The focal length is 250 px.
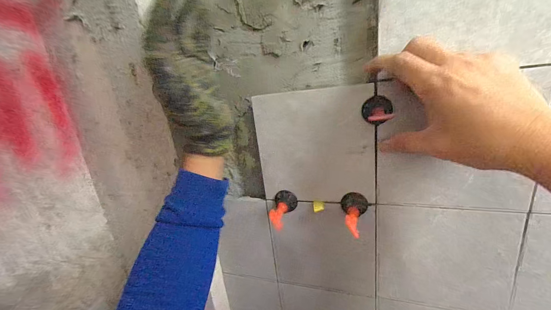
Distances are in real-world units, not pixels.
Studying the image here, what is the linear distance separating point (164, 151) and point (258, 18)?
211 millimetres

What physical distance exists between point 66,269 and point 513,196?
59.6 cm

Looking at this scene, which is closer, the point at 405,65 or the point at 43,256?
the point at 405,65

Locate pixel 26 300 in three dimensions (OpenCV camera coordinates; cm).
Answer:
(-33.9, 19.8, 34.3)

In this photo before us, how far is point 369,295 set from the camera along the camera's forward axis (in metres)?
0.366

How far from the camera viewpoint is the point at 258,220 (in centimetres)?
39.1

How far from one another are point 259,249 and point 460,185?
0.961ft

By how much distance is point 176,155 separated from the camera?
0.342 meters

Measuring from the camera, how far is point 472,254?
0.300 metres

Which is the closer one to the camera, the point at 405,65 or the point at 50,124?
the point at 405,65

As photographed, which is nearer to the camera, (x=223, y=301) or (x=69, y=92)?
(x=69, y=92)

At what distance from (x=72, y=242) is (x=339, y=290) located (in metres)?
0.415

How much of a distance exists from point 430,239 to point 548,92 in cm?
19.1

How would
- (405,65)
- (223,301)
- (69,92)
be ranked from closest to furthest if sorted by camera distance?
(405,65)
(69,92)
(223,301)

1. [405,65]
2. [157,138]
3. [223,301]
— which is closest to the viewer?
[405,65]

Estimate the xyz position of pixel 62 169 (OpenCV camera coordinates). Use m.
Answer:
(-0.326, 0.023, 0.386)

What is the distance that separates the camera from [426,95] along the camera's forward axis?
8.31 inches

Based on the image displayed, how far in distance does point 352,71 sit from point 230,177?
23.7 centimetres

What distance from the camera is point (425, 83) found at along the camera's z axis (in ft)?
0.684

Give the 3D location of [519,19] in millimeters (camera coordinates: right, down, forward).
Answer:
(214, -119, 221)

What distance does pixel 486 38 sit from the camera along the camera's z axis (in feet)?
0.763

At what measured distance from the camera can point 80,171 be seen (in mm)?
411

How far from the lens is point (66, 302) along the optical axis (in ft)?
1.256
